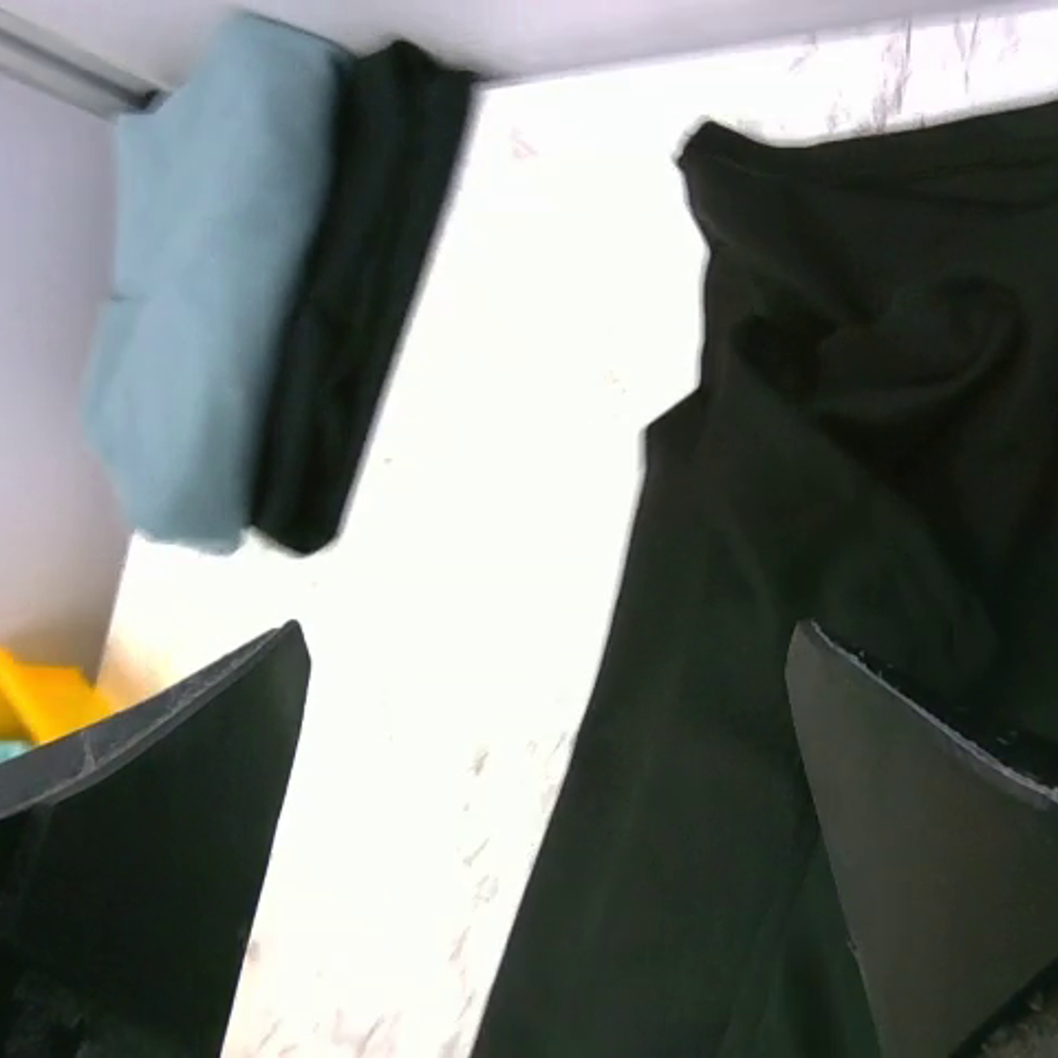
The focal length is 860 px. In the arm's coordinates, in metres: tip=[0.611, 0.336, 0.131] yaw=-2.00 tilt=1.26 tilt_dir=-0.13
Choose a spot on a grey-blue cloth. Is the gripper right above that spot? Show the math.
Grey-blue cloth: pixel (230, 166)
Where the gripper would land: (831, 690)
Error right in the picture ≈ -0.244 m
Error up in the picture ≈ 0.260 m
Picture right, in the arm's axes = (cos(yaw), sin(yaw)) = (cos(-2.00), sin(-2.00)) = (-0.416, -0.909)
Picture up, in the arm's axes = (-sin(yaw), cos(yaw)) = (0.909, -0.416)
Move = error right × picture right + error up × picture up = -0.244 × (-0.416, -0.909) + 0.260 × (0.909, -0.416) = (0.338, 0.114) m
Goal = tip + move = (0.611, 0.336) + (0.338, 0.114) = (0.949, 0.450) m
Distance to move = √(0.338² + 0.114²) = 0.357 m
Lined up (within 0.02 m)? 0.357 ≥ 0.02, so no
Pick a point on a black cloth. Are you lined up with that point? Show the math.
Black cloth: pixel (959, 314)
Where the gripper would land: (831, 690)
Error right in the picture ≈ 0.051 m
Error up in the picture ≈ 0.081 m
Picture right, in the arm's axes = (cos(yaw), sin(yaw)) = (cos(-2.00), sin(-2.00)) = (-0.416, -0.909)
Picture up, in the arm's axes = (-sin(yaw), cos(yaw)) = (0.909, -0.416)
Move = error right × picture right + error up × picture up = 0.051 × (-0.416, -0.909) + 0.081 × (0.909, -0.416) = (0.052, -0.080) m
Goal = tip + move = (0.611, 0.336) + (0.052, -0.080) = (0.663, 0.256) m
Distance to move = √(0.052² + (-0.080)²) = 0.095 m
Lined up (within 0.02 m)? 0.095 ≥ 0.02, so no
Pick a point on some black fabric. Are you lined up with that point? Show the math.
Black fabric: pixel (406, 104)
Where the gripper would land: (831, 690)
Error right in the picture ≈ -0.161 m
Error up in the picture ≈ 0.270 m
Picture right, in the arm's axes = (cos(yaw), sin(yaw)) = (cos(-2.00), sin(-2.00)) = (-0.416, -0.909)
Picture up, in the arm's axes = (-sin(yaw), cos(yaw)) = (0.909, -0.416)
Move = error right × picture right + error up × picture up = -0.161 × (-0.416, -0.909) + 0.270 × (0.909, -0.416) = (0.312, 0.034) m
Goal = tip + move = (0.611, 0.336) + (0.312, 0.034) = (0.923, 0.370) m
Distance to move = √(0.312² + 0.034²) = 0.314 m
Lined up (within 0.02 m)? 0.314 ≥ 0.02, so no
